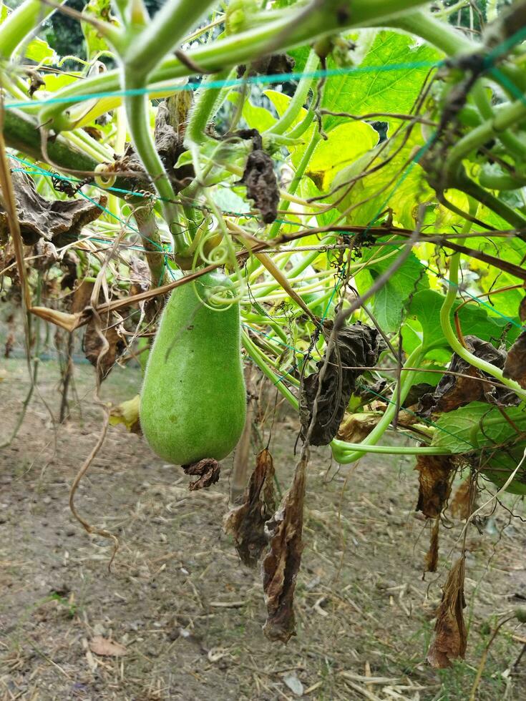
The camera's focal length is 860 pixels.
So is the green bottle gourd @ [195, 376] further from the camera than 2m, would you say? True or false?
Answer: false
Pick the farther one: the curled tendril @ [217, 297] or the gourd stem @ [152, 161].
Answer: curled tendril
